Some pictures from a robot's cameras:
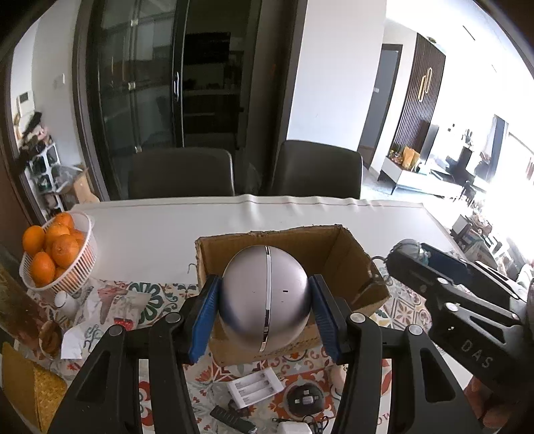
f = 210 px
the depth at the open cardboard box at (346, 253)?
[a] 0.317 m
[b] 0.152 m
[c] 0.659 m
a
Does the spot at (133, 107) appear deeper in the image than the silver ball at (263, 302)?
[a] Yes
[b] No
a
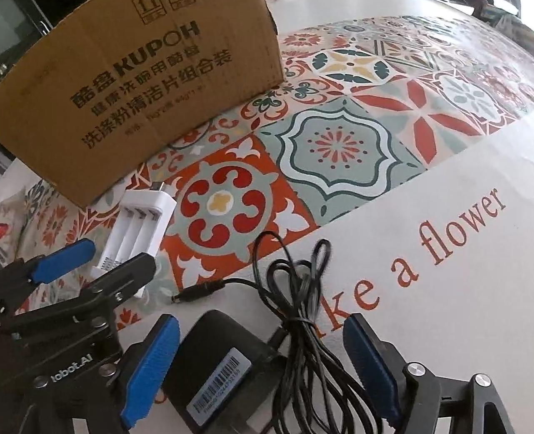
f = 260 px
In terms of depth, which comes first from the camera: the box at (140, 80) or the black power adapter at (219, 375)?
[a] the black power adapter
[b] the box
a
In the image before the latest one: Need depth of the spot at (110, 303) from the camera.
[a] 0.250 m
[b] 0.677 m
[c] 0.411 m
a
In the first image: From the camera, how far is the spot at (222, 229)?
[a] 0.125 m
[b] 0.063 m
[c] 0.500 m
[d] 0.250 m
c
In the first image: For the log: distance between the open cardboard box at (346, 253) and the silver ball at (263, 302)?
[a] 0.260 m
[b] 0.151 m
a
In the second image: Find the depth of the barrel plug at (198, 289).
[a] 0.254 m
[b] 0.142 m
b
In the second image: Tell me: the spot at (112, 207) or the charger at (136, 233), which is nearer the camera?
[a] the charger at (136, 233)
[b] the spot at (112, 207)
a
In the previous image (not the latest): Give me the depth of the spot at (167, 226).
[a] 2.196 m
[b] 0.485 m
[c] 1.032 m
b
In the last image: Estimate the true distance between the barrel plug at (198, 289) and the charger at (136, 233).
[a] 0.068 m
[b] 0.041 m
a
